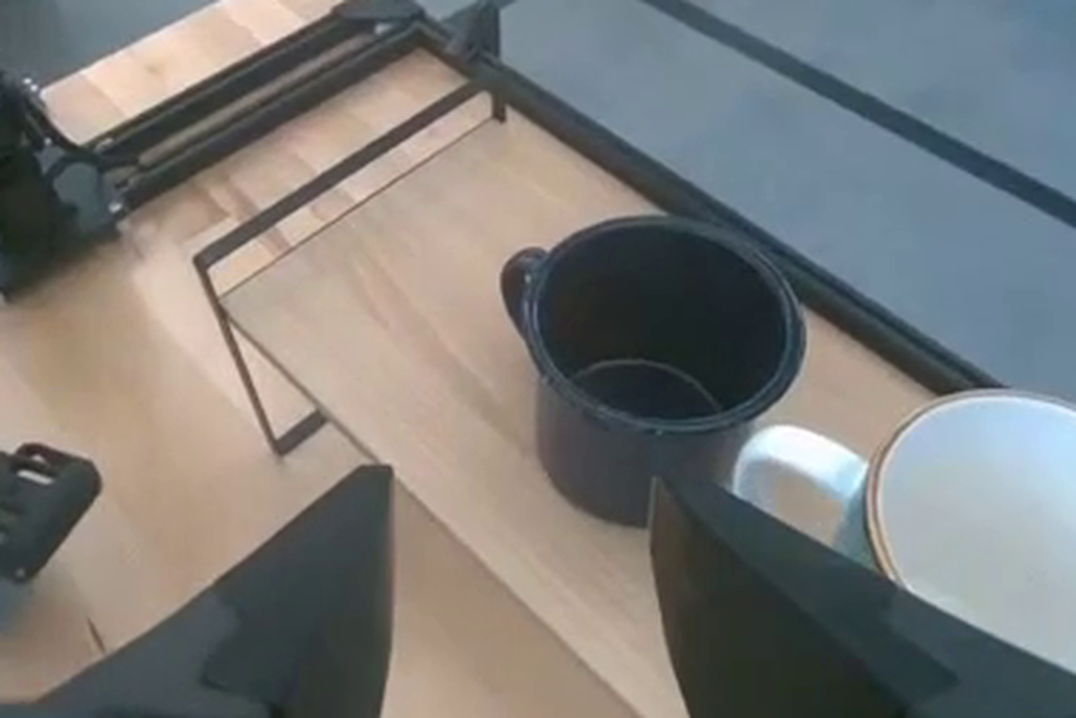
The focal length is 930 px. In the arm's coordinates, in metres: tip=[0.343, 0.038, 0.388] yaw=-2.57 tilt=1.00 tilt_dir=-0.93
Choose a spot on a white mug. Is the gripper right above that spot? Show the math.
White mug: at (1040, 537)
Going straight down, the gripper lands: below the picture
Gap right in the picture ≈ 0.134 m
Gap up in the picture ≈ 0.061 m
Picture right, in the arm's axes = (cos(yaw), sin(yaw)) = (cos(-2.57), sin(-2.57)) = (-0.841, -0.541)
Picture up, in the arm's axes = (-sin(yaw), cos(yaw)) = (0.541, -0.841)
Move = gap right · picture right + gap up · picture up = 0.134 · (-0.841, -0.541) + 0.061 · (0.541, -0.841) = (-0.080, -0.124) m
Target = tip + move = (0.343, 0.038) + (-0.080, -0.124) = (0.263, -0.086) m
Distance to move = √((-0.080)² + (-0.124)²) = 0.148 m
Lined up (within 0.02 m)? 0.148 ≥ 0.02, so no
